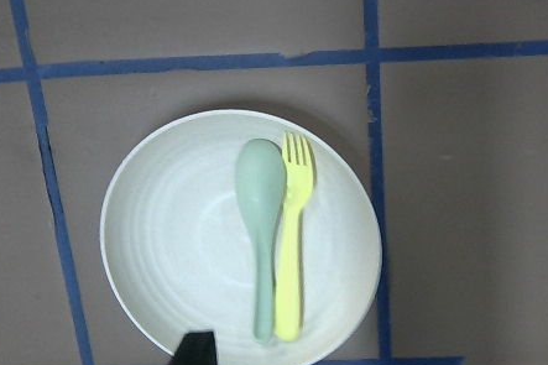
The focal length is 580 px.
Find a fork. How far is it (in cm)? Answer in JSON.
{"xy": [297, 156], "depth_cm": 41.0}
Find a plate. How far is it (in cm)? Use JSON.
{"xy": [177, 253], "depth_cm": 44.0}
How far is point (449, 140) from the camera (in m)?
0.414
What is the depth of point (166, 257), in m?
0.439
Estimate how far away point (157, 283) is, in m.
0.440
